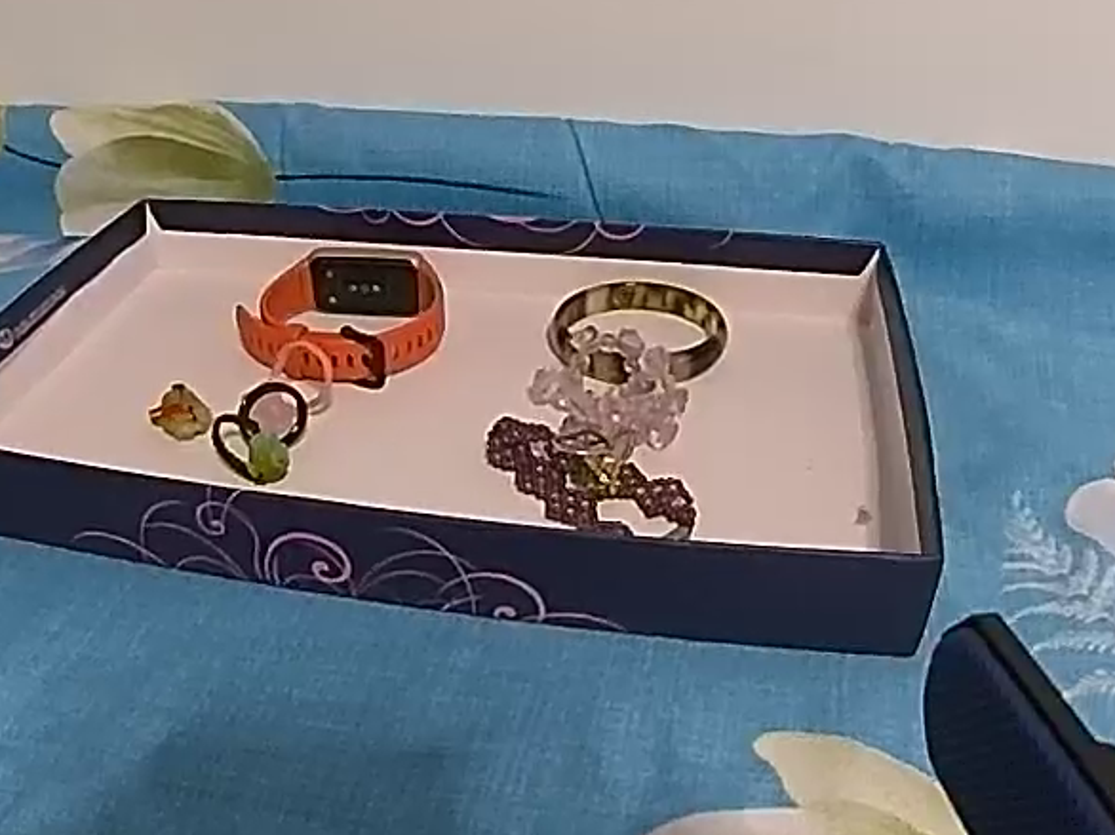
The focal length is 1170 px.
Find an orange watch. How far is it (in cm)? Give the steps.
Pixel: (328, 282)
Edges: (236, 315), (444, 323)
Apparent size = sqrt((444 - 236)^2 + (323 - 315)^2) = 208 px
Physical size ≈ 7.2 cm
Distance = focal length * physical size / apparent size = 1170 * 7.2 / 208 = 40.5 cm
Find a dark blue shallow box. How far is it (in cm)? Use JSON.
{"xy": [803, 421], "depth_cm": 36.0}
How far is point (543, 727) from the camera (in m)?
0.25
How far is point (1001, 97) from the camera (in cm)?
45.3
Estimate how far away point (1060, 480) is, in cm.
32.1
